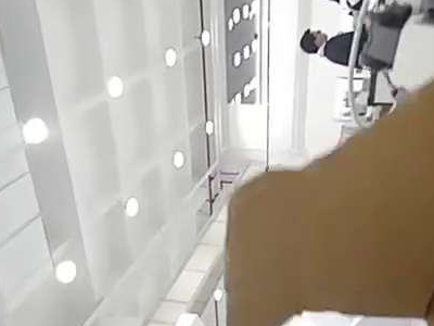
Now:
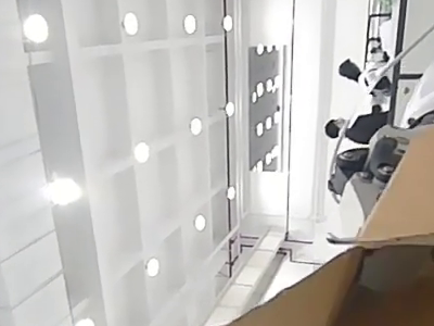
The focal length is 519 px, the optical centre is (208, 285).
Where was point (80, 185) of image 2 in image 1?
[52, 123]
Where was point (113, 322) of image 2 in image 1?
[94, 264]
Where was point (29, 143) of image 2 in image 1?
out of view
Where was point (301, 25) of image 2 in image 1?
out of view
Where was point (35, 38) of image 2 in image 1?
out of view
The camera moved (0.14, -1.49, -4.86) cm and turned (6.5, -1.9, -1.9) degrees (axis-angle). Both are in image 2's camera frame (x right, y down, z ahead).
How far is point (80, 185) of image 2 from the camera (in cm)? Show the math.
Match in image 1: (52, 123)
Lens distortion: small
Corrected for the turn = (52, 123) rotated by (-6.5, 1.9, 1.9) degrees = (79, 182)
Disparity in y = 182 - 185 = -3 px, too small to triangulate
Depth by eye ≈ 534.1 cm
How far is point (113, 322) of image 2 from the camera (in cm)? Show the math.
Match in image 1: (94, 264)
Lens distortion: small
Corrected for the turn = (94, 264) rotated by (-6.5, 1.9, 1.9) degrees = (112, 319)
Disparity in y = 319 - 322 = -3 px, too small to triangulate
Depth by eye ≈ 605.6 cm
